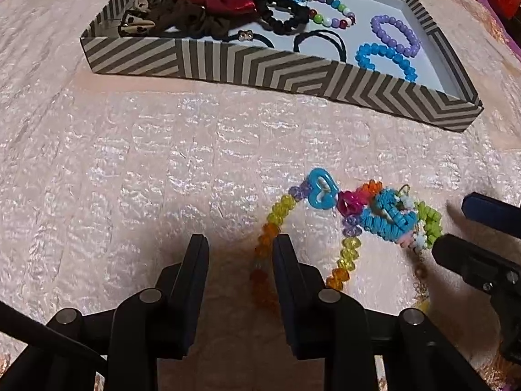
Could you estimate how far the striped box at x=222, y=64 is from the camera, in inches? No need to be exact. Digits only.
7
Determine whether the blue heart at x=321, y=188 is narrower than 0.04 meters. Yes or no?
yes
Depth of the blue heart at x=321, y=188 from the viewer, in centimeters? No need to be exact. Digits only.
16
